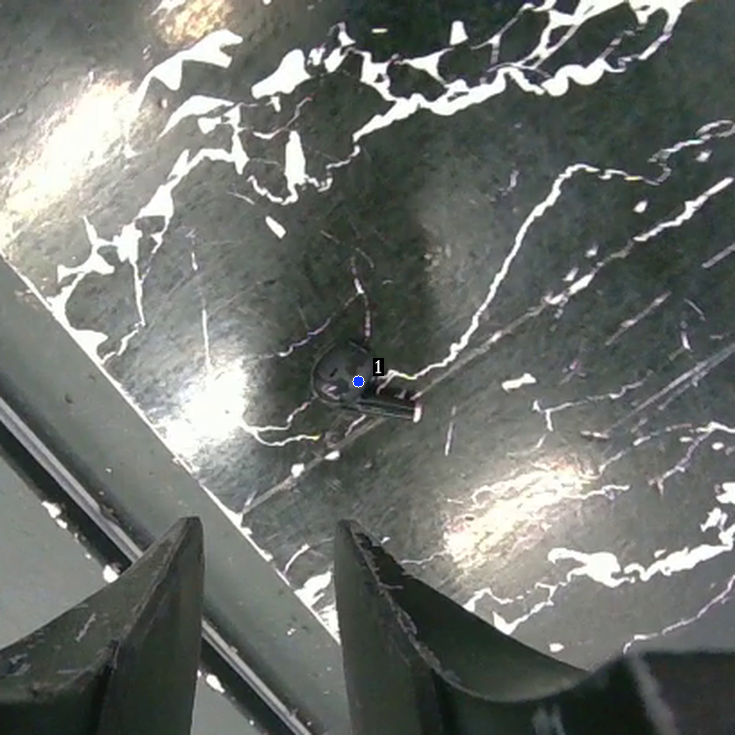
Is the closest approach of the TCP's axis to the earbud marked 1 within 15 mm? nope
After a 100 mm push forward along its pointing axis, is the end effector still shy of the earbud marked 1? nope
